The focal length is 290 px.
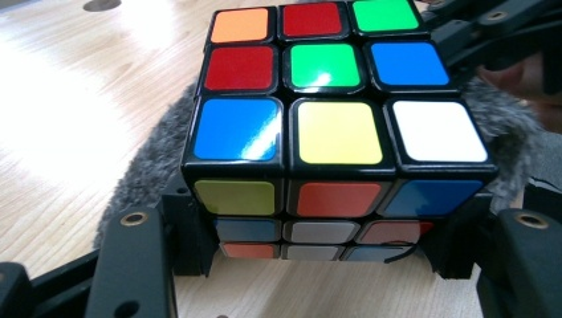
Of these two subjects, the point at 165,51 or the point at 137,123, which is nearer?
the point at 137,123

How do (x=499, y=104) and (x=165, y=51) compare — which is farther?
(x=165, y=51)

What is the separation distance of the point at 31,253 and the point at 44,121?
12.5cm

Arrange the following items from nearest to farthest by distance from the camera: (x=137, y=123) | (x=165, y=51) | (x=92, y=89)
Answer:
1. (x=137, y=123)
2. (x=92, y=89)
3. (x=165, y=51)

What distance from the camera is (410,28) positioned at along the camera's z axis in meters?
0.063

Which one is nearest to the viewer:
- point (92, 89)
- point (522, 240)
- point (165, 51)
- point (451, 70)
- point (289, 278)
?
point (522, 240)

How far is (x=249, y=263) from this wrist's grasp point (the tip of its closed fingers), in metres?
0.077

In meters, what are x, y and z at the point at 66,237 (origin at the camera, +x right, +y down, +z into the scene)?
(-0.125, 0.046, 0.167)

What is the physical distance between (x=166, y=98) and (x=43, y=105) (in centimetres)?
10.6

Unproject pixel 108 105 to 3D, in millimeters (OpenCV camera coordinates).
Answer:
(-150, -47, 248)

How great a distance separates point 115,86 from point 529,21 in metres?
0.293

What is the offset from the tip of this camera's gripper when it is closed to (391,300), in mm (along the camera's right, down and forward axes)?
(47, 70, 34)

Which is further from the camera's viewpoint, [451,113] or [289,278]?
[289,278]

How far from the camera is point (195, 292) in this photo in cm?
14.8

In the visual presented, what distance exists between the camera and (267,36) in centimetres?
6.6

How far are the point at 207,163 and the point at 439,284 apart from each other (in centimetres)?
15.5

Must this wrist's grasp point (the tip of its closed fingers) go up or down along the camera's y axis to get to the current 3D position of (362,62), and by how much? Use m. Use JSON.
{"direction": "up", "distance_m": 0.022}

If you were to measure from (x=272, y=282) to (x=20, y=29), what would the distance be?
1.395 feet

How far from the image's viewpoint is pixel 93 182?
19.4 centimetres

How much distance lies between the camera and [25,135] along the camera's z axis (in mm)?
223

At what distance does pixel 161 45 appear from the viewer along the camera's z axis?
0.319 m

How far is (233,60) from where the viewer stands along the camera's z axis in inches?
2.45

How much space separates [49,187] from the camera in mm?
191

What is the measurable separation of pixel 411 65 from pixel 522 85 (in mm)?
115

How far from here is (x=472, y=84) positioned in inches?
4.68

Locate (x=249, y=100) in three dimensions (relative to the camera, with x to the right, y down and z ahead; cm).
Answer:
(-0.6, -1.1, 5.6)

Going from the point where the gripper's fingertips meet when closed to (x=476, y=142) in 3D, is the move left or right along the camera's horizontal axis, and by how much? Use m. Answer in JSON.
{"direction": "right", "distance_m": 0.024}
